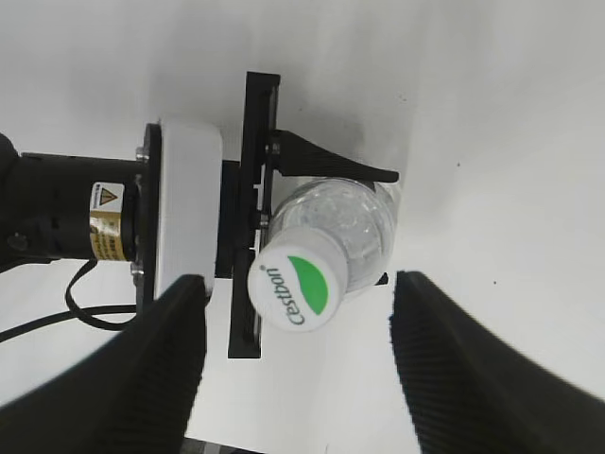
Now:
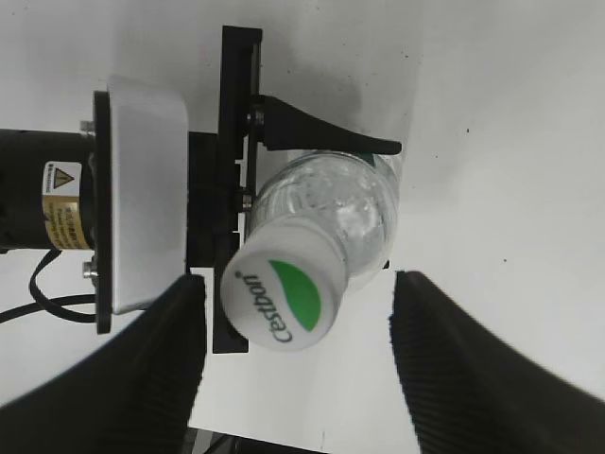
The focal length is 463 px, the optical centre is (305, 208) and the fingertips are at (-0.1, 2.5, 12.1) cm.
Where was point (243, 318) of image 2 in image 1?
[264, 304]
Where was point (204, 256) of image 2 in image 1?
[225, 268]
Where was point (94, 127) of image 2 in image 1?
[148, 152]
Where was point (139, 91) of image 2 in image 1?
[185, 123]
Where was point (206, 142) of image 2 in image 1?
[231, 168]
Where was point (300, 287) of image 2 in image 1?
[312, 278]
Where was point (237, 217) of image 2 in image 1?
[255, 233]
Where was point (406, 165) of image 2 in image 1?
[404, 195]
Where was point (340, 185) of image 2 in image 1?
[345, 206]
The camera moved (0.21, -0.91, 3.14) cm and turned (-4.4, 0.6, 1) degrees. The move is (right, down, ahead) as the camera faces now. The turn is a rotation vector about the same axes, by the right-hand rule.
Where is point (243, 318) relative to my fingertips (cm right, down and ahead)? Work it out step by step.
In image 1: (264, 304)
Lens distortion: small
Corrected for the turn = (264, 304) rotated by (4.4, -0.6, -1) degrees = (261, 268)
Disparity in y = 268 - 318 = -50 px
Pixels from centre = 268 - 208 = 60 px
Depth = (focal length * move down - pixels from centre * move ahead) / disparity = (463 * (-0.91) - 60 * 3.14) / (-50) = (-421.33 - 188.4) / (-50) = -609.73 / (-50) = 12.2 cm
Right of the camera = (x - centre x) * depth / focal length = (243 - 305) * 12.2 / 463 = -1.6 cm
Down from the camera = (y - centre y) * depth / focal length = (318 - 208) * 12.2 / 463 = 2.9 cm
From the fingertips = (right, down, depth) - fingertips = (-1.6, 2.9, 12.2) - (-0.1, 2.5, 12.1) = (-1.5, 0.4, 0.1) cm
If I closed now, would that point be between the fingertips? yes
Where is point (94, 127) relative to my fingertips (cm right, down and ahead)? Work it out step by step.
In image 1: (148, 152)
Lens distortion: small
Corrected for the turn = (148, 152) rotated by (4.4, -0.6, -1) degrees = (139, 118)
Disparity in x = 139 - 94 = 45 px
Pixels from centre = 139 - 305 = -166 px
Depth = (focal length * move right - pixels from centre * move ahead) / disparity = (463 * 0.21 - (-166) * 3.14) / 45 = (97.23 - (-521.24)) / 45 = 618.47 / 45 = 13.7 cm
Right of the camera = (x - centre x) * depth / focal length = (94 - 305) * 13.7 / 463 = -6.2 cm
Down from the camera = (y - centre y) * depth / focal length = (127 - 208) * 13.7 / 463 = -2.4 cm
From the fingertips = (right, down, depth) - fingertips = (-6.2, -2.4, 13.7) - (-0.1, 2.5, 12.1) = (-6.1, -4.9, 1.6) cm
If I closed now, would that point be between the fingertips? no
